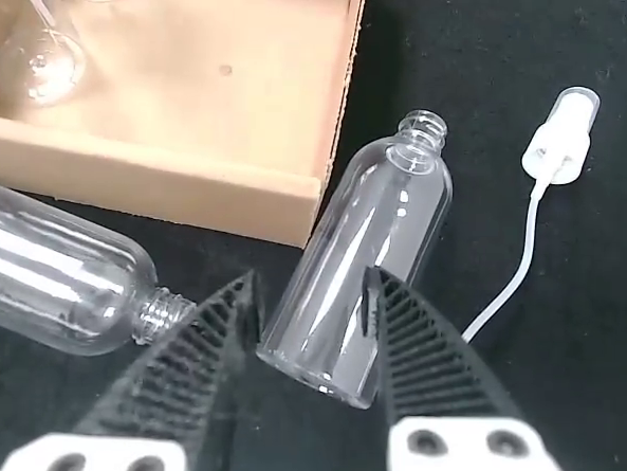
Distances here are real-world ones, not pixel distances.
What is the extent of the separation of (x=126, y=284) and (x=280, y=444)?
3.02 inches

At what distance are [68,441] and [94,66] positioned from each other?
0.184 m

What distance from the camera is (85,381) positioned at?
0.567 ft

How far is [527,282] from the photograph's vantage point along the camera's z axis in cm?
19.5

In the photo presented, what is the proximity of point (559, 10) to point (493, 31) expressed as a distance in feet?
0.130

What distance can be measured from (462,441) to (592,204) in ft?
0.552

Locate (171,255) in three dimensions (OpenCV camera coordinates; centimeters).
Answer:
(-5.6, 0.8, 19.0)

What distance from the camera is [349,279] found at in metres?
0.157

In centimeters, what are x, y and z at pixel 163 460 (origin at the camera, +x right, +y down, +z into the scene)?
(-2.3, 3.4, 7.4)

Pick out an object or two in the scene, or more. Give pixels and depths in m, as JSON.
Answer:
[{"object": "topless bottle", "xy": [369, 242], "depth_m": 0.161}]

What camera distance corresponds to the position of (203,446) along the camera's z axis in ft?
0.267

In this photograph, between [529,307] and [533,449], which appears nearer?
[533,449]

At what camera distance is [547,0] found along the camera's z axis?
24.5 cm

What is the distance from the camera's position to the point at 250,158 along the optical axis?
0.204 m

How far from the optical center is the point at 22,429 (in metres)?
0.167

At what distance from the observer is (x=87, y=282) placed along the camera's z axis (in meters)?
0.157

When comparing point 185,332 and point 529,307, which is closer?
point 185,332

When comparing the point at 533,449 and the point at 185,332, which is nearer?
the point at 533,449
